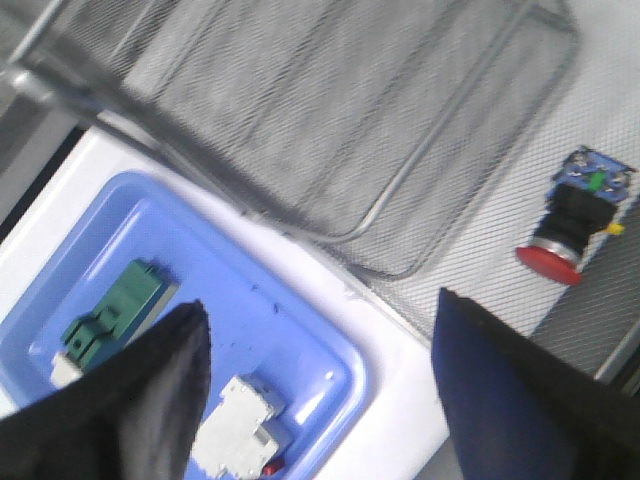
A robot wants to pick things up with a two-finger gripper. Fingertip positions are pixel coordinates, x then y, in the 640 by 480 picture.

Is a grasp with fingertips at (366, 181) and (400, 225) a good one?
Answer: Yes

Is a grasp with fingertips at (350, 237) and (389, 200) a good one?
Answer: No

